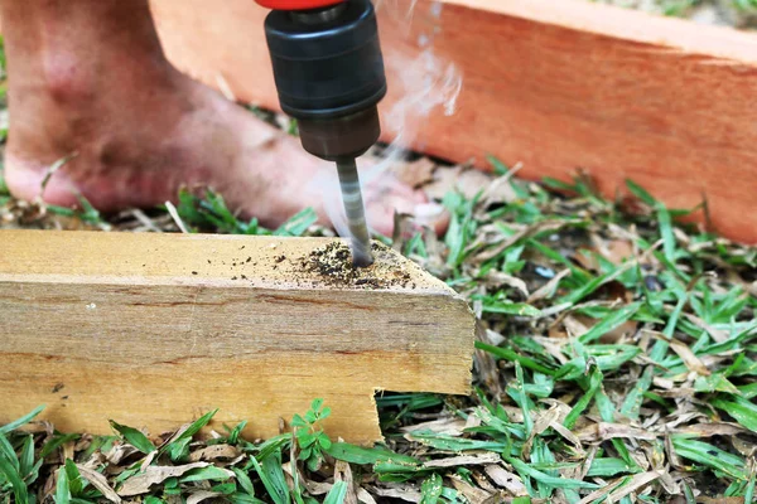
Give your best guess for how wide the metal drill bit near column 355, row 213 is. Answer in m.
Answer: 0.007 metres
